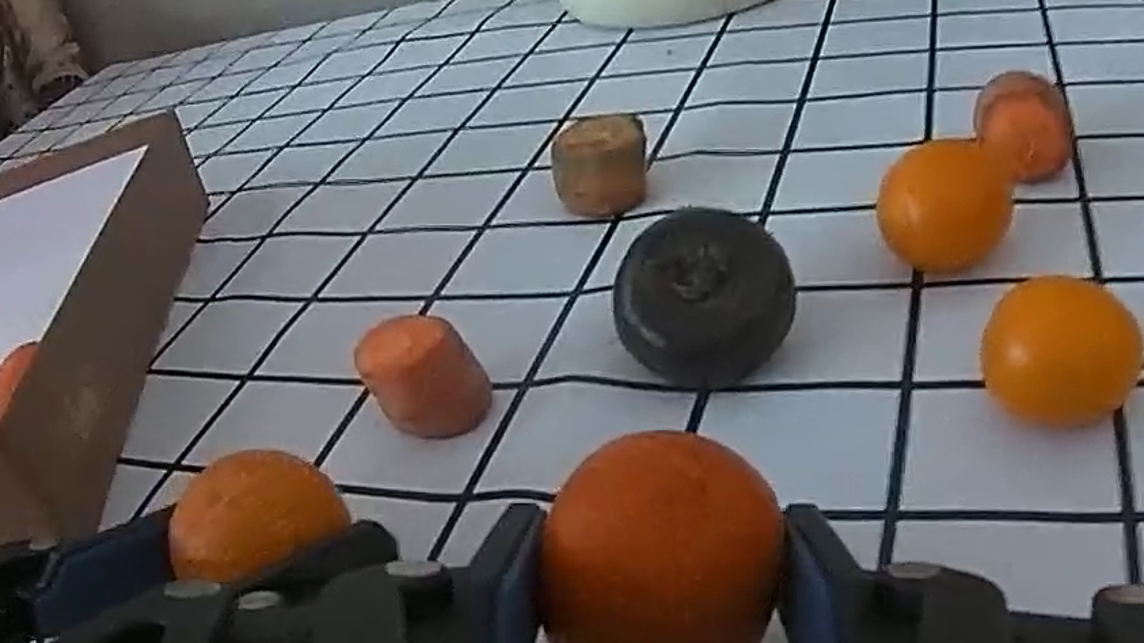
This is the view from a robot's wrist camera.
(1) Reading the image line by line, starting at the top like a page of text, which of the brownish carrot chunk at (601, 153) or the smoother orange at (661, 539) comes later?
Solution: the smoother orange
(2) If this photo were printed on thin paper and viewed through the back against a light, would the small orange at (1061, 342) appear to the left or right of the brownish carrot chunk?
Solution: left
(3) A hand sweeping in sideways from the left side of the frame would come level with which one first, the dark round fruit at (706, 281) or the small orange at (1061, 342)?
Solution: the dark round fruit
(4) Suppose a laser rangefinder on the camera measures both. Which reflection returns later, the brownish carrot chunk or the smoother orange at (661, 539)?
Solution: the brownish carrot chunk
(5) After mirroring the image left-to-right, which would appear higher, the brownish carrot chunk or the smoother orange at (661, 539)?
Solution: the brownish carrot chunk
